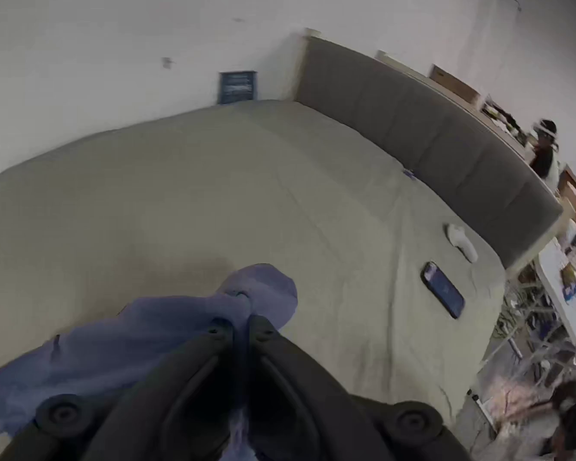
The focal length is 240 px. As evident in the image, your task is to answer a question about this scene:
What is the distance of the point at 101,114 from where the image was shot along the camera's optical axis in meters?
0.559

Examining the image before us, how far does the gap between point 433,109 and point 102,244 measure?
942mm

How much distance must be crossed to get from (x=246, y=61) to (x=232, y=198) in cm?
68.0

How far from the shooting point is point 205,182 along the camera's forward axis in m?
0.520

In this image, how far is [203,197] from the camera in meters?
0.491

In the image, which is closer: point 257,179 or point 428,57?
point 257,179

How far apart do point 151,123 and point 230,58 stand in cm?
40.1

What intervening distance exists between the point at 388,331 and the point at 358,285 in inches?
4.22

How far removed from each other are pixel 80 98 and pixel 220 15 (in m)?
0.546

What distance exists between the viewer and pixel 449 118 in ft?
2.003

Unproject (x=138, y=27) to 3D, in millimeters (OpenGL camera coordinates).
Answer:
(-411, 605, -451)

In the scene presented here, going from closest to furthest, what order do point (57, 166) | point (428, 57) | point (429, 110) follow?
1. point (57, 166)
2. point (429, 110)
3. point (428, 57)

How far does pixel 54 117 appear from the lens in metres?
0.439

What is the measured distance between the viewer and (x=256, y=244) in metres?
0.450

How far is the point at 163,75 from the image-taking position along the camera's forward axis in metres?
0.628

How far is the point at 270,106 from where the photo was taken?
0.902 meters

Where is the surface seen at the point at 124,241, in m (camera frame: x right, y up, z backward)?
(-0.289, -0.024, -0.368)

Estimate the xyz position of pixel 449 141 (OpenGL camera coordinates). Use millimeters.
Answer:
(521, 262, -638)

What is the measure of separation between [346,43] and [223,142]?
1038mm

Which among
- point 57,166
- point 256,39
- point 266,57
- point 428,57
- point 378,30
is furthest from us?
point 428,57

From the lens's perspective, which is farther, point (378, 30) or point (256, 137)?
point (378, 30)

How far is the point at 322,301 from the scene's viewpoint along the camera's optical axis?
413 mm

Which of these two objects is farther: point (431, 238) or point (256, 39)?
point (256, 39)
